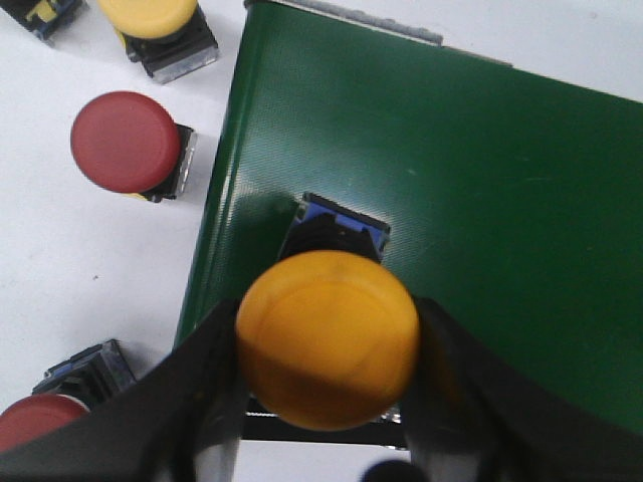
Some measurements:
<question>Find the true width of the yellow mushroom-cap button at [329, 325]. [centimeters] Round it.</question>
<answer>4 centimeters</answer>
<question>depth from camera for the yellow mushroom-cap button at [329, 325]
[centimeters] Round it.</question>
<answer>10 centimeters</answer>
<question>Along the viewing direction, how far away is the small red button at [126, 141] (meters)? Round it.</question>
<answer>0.18 meters</answer>
